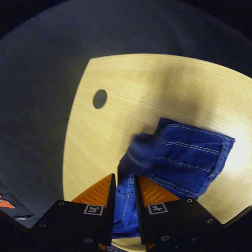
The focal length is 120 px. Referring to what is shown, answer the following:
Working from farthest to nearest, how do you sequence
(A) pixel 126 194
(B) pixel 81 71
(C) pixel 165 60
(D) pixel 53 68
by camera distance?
1. (B) pixel 81 71
2. (D) pixel 53 68
3. (C) pixel 165 60
4. (A) pixel 126 194

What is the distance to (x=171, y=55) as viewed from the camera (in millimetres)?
164

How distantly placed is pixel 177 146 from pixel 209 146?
0.050m

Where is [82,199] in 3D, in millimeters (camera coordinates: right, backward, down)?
(-37, -72, 72)

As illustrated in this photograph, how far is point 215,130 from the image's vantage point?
0.126 m

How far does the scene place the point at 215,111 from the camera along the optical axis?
128 millimetres

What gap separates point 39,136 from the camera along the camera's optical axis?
0.270m

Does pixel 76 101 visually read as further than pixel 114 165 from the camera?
Yes

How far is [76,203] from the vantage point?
60mm

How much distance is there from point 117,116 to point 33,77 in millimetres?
251

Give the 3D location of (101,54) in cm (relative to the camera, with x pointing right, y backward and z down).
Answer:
(-8.3, -31.7, -29.2)

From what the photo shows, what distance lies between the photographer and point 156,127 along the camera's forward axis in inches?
7.21

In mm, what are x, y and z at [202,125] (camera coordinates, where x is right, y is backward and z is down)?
(115, -140, -2)

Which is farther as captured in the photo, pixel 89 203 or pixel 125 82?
pixel 125 82

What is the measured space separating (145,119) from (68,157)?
33.1cm

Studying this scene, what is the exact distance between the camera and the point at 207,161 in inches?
4.51

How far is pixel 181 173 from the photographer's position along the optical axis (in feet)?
0.441

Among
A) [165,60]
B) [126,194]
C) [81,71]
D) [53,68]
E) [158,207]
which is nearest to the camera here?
[158,207]

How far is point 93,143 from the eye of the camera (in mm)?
278

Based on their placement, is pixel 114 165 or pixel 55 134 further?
pixel 55 134

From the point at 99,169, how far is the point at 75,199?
0.207 m

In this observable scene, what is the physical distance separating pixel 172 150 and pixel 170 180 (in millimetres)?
51

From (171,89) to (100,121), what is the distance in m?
0.180
